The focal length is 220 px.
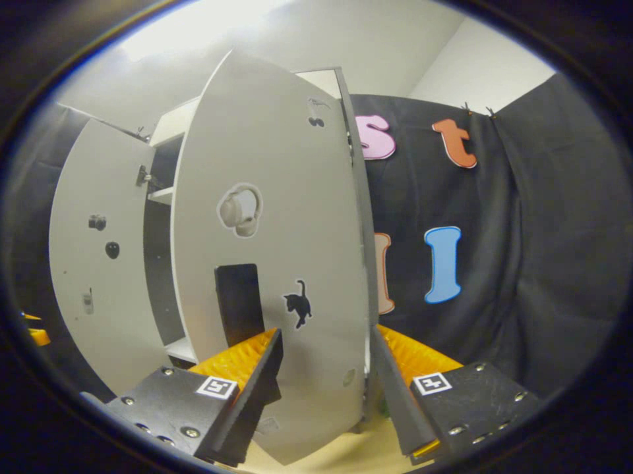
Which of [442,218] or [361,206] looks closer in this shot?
[361,206]

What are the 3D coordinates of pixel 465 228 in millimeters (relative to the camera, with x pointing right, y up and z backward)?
(543, 41, -633)

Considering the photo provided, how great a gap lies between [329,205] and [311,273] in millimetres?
102

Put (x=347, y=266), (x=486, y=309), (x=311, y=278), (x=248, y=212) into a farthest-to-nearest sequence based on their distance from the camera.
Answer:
1. (x=486, y=309)
2. (x=347, y=266)
3. (x=311, y=278)
4. (x=248, y=212)

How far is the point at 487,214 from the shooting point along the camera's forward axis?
0.621 meters

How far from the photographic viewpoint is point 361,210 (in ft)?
1.038

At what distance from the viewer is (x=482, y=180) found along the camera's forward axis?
629 mm

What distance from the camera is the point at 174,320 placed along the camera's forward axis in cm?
45.1

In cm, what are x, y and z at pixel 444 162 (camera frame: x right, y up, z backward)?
(48.1, 32.7, -64.9)

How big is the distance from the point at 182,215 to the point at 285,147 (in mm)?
147

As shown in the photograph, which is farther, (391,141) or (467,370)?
(391,141)

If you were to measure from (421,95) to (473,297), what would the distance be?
194.1 cm

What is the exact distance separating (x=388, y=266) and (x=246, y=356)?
2.051ft

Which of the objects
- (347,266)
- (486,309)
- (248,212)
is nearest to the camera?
(248,212)

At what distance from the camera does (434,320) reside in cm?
63.7

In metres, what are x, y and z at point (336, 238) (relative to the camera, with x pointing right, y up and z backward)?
(0.026, -0.002, -0.273)

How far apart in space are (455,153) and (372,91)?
133.8 cm

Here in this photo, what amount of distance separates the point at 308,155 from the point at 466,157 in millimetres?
771

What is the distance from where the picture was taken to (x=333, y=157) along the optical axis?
0.952 feet

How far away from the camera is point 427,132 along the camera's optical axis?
664 millimetres

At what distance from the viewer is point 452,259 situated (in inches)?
25.05

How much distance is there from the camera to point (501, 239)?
1.984 ft
